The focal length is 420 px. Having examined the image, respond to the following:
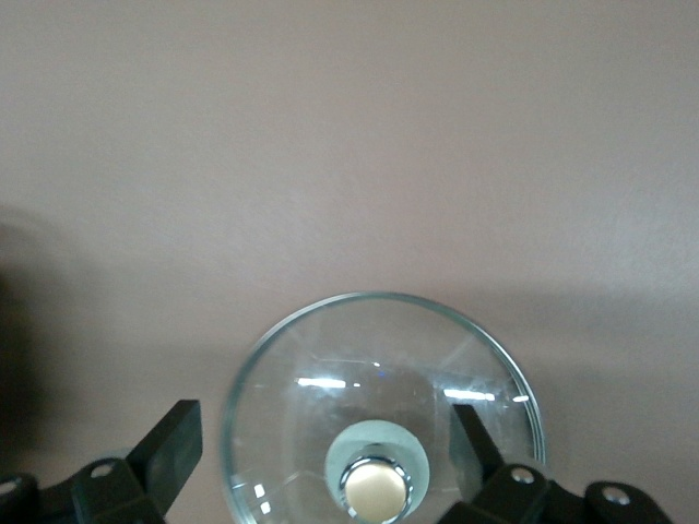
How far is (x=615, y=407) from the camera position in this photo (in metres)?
0.303

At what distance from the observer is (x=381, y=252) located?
0.318 meters

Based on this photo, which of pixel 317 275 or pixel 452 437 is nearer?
pixel 452 437

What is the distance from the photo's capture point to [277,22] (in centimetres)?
32.5

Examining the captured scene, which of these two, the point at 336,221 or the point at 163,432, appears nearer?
the point at 163,432

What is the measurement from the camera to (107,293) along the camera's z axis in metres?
0.339

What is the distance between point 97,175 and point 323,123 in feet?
0.616

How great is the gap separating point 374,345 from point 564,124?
213 millimetres

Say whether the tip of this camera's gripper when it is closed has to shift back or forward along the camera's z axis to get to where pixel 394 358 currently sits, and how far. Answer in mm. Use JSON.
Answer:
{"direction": "forward", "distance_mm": 153}

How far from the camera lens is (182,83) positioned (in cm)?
33.2

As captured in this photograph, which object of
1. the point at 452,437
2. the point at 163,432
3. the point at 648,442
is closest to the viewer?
the point at 163,432

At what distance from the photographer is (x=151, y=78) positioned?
0.335 m

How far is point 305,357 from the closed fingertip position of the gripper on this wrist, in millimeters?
161

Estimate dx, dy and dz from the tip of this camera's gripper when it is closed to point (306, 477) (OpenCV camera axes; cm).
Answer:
(-2.5, 10.0, 15.9)

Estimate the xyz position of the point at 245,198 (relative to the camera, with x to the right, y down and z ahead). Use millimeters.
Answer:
(-83, -53, 328)

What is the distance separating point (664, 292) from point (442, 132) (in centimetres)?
19.6

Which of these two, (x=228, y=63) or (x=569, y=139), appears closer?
(x=569, y=139)

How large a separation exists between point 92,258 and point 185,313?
90 mm

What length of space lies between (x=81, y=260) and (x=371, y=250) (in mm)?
236

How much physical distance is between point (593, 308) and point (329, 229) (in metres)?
0.202

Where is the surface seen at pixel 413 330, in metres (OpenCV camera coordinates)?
(0.045, 0.047, 0.316)

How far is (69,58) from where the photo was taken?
341 mm

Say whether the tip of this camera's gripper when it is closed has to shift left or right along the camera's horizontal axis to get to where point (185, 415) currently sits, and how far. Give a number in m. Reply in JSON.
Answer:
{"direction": "left", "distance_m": 0.044}

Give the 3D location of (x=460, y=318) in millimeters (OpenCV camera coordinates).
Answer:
(79, 38, 311)

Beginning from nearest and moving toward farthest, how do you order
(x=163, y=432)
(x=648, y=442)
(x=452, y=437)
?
(x=163, y=432) < (x=452, y=437) < (x=648, y=442)

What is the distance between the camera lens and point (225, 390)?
1.082 feet

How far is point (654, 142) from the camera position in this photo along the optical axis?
30.0 cm
